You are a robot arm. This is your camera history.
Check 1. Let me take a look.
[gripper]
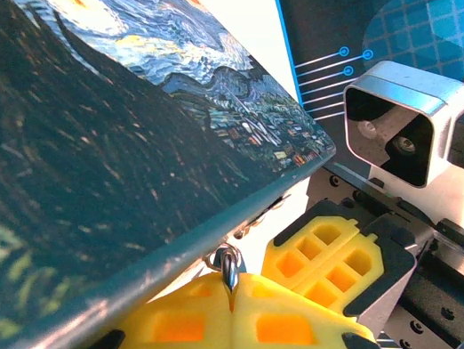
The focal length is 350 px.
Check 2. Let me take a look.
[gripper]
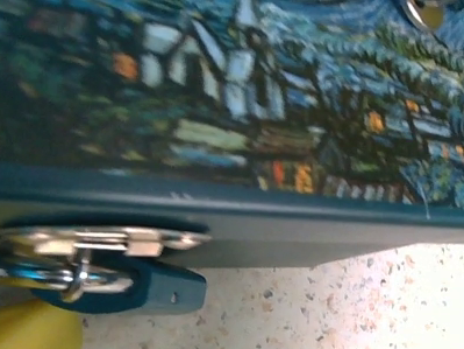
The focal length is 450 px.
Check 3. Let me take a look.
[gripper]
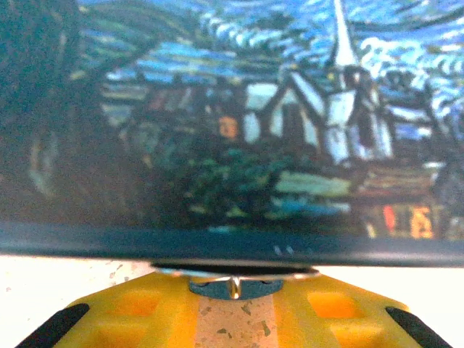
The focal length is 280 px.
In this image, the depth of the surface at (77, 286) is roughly 92 mm.
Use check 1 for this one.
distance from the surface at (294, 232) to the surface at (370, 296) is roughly 43 mm
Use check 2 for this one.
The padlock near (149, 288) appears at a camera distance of 82 mm.
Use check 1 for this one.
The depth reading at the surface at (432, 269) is 166 mm.
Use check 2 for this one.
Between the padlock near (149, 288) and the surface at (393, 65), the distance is 56 mm.
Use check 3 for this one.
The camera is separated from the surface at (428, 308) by 101 mm.
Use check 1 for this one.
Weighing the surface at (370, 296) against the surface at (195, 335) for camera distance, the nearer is the surface at (195, 335).
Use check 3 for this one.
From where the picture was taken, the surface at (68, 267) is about 92 mm away.
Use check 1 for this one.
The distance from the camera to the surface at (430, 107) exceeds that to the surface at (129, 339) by 63 mm.
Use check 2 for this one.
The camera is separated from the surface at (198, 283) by 96 mm.
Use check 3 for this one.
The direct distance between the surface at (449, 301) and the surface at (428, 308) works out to 8 mm.
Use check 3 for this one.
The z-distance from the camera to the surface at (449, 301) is 102 mm.
